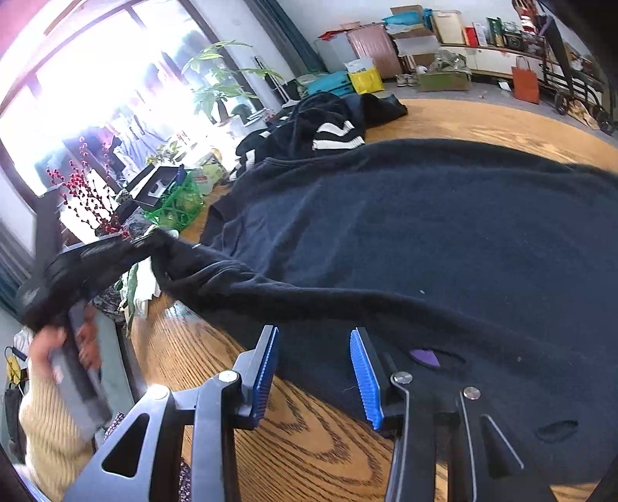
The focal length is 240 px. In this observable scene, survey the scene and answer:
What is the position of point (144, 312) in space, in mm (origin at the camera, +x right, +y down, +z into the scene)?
(-265, 72, 311)

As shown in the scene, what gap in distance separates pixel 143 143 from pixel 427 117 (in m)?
3.33

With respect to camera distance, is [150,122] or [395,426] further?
[150,122]

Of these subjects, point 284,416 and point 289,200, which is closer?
point 284,416

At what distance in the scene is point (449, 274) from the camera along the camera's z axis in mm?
157

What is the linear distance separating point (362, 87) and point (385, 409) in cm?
236.7

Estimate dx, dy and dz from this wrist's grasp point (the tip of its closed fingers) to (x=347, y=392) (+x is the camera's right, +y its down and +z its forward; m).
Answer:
(0.025, 0.046, 0.012)

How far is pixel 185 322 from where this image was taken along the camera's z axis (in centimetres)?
26.4

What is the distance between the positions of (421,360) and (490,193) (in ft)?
0.58

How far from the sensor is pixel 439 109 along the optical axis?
1.042ft

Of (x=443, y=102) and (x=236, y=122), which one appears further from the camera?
(x=236, y=122)

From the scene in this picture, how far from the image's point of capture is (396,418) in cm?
6.0

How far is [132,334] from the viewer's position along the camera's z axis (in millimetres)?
316

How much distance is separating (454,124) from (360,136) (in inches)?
6.35

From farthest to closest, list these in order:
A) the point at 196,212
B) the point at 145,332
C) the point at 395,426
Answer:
the point at 196,212, the point at 145,332, the point at 395,426

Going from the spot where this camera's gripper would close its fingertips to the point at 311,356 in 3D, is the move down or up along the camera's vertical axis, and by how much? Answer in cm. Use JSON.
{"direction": "down", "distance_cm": 2.8}

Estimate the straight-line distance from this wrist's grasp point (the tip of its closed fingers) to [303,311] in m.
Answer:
0.06

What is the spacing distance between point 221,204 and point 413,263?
0.976 ft

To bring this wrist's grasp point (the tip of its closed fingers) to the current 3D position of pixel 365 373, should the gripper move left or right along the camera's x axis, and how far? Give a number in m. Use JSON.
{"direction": "right", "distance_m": 0.021}

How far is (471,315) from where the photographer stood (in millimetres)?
133

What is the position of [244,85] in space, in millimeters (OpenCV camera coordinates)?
(-680, -1930, 1883)

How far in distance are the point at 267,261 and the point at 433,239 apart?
0.16 m

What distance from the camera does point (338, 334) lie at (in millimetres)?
169

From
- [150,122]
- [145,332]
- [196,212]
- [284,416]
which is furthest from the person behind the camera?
[150,122]

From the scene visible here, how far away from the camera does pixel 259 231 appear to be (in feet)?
0.95

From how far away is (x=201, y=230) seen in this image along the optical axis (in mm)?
387

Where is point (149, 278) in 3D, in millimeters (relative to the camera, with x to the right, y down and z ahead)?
(-263, 17, 326)
